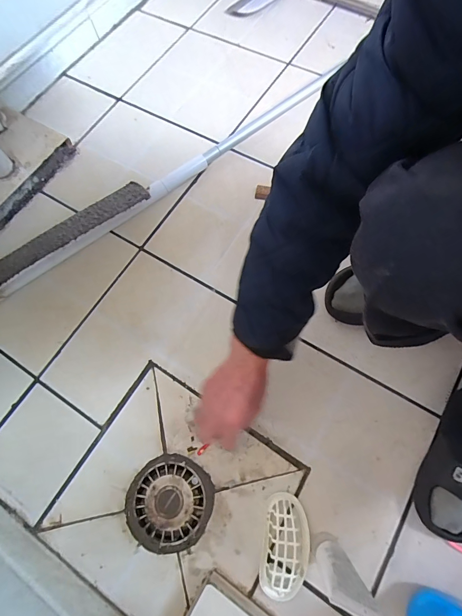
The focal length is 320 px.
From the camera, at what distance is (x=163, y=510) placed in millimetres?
495

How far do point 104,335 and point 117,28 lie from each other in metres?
0.84

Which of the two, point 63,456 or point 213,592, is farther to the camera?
point 63,456

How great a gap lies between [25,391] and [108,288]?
8.90 inches

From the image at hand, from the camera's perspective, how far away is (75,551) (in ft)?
1.55

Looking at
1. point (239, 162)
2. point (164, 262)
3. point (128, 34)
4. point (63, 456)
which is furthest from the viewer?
point (128, 34)

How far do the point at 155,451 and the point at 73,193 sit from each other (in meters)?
0.55

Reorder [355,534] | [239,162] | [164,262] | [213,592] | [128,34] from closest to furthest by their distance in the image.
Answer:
[213,592], [355,534], [164,262], [239,162], [128,34]

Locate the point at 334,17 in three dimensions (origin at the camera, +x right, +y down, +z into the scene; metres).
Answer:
(0.278, -0.778, 0.864)

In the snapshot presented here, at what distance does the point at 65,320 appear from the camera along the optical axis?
608 mm

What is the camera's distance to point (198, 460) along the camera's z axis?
0.51 m

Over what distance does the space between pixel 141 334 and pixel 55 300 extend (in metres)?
0.20

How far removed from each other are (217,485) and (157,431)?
0.13 meters

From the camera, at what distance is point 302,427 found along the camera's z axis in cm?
51.5

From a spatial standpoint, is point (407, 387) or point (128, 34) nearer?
point (407, 387)

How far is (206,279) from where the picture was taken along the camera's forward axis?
2.020 feet

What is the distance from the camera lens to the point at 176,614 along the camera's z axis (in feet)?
1.45

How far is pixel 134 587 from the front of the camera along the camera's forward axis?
45.7cm

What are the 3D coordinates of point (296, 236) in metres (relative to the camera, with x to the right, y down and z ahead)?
(0.067, -0.073, 0.331)

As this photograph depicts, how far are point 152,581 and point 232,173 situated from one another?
732 millimetres

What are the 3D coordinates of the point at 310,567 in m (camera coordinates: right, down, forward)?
(0.110, 0.361, 0.449)

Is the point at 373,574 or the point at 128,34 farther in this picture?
the point at 128,34

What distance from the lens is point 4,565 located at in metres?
0.41
